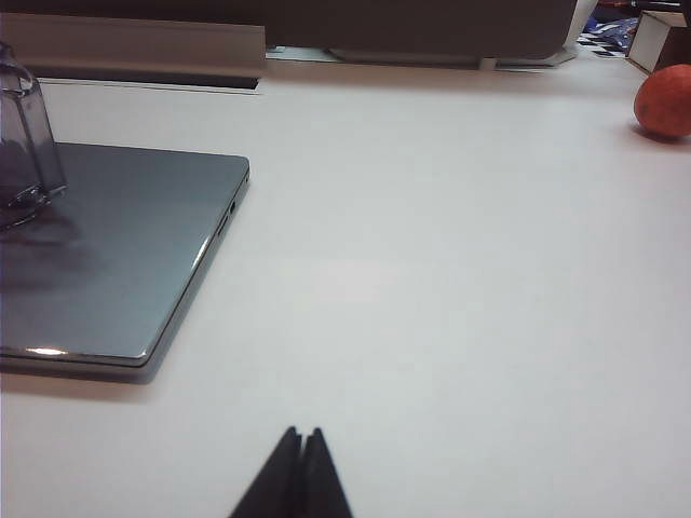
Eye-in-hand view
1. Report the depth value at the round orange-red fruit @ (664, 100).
51.8 centimeters
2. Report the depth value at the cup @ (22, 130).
27.8 centimeters
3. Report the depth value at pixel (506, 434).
24.0 centimeters
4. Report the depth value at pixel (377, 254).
35.3 centimeters
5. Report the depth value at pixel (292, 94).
61.2 centimeters
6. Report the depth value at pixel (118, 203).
35.4 centimeters
